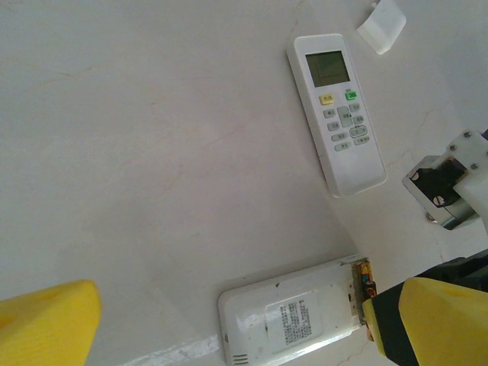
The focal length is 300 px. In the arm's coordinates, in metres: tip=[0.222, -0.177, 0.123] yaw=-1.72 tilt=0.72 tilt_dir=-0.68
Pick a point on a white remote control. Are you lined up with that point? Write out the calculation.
White remote control: pixel (336, 110)
Spot straight below the gripper: (180, 262)
Error right in the image ≈ 0.116 m
Error up in the image ≈ 0.111 m
Image right, in the arm's axes = (cos(yaw), sin(yaw)) = (cos(-1.72), sin(-1.72)) = (-0.149, -0.989)
Image up, in the arm's axes = (-sin(yaw), cos(yaw)) = (0.989, -0.149)
Move = error right × image right + error up × image up = 0.116 × (-0.149, -0.989) + 0.111 × (0.989, -0.149) = (0.092, -0.131) m
New position = tip + move = (0.222, -0.177) + (0.092, -0.131) = (0.314, -0.308) m
Distance to move = √(0.092² + (-0.131)²) = 0.160 m
Lined up (within 0.02 m)? 0.160 ≥ 0.02, so no
